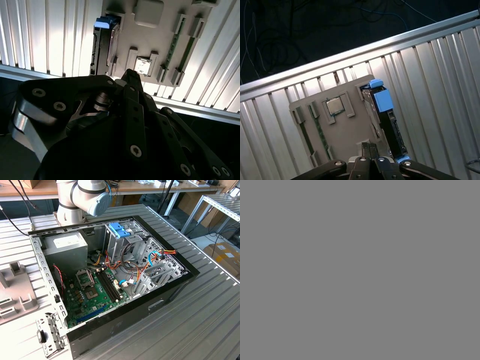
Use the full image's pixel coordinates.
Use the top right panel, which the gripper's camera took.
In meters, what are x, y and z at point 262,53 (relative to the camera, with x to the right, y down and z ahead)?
(-0.740, -0.295, 1.112)

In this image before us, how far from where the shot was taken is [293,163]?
0.350m

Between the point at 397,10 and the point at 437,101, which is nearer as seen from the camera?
the point at 437,101

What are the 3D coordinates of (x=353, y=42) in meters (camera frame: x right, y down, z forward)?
(-0.053, -0.379, 1.127)

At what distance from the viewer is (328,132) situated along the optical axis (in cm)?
34.3

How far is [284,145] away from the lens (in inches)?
13.65

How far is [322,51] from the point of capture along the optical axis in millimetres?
1117

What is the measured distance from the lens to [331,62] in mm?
345

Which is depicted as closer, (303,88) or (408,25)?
(303,88)

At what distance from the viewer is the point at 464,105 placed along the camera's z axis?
363 mm

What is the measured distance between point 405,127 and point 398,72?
0.134 meters

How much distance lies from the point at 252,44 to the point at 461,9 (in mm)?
1641

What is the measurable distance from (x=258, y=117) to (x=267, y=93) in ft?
0.199

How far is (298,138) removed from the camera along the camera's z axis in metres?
0.348

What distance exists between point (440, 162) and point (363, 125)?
8.46 inches

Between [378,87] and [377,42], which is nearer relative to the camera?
[378,87]

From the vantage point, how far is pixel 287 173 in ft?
1.146
